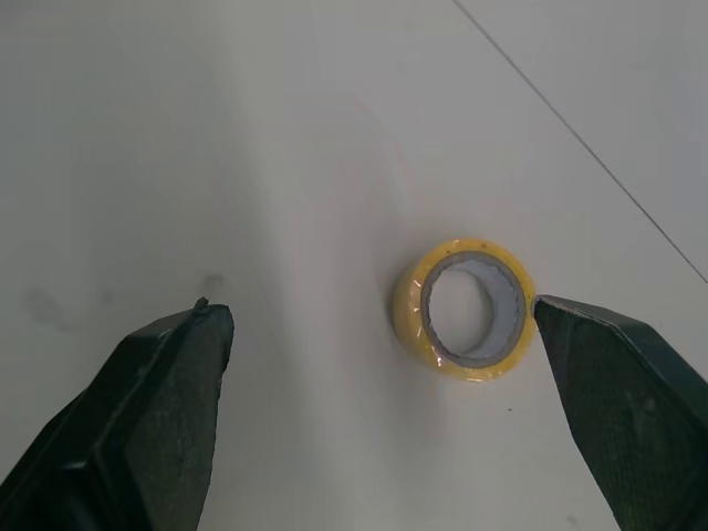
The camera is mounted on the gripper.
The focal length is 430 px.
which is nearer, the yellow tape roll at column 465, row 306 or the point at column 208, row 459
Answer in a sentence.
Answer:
The point at column 208, row 459 is nearer.
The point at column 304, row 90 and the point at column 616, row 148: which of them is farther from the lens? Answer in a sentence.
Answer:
The point at column 616, row 148 is more distant.
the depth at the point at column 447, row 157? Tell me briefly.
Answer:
Depth: 15.3 centimeters.
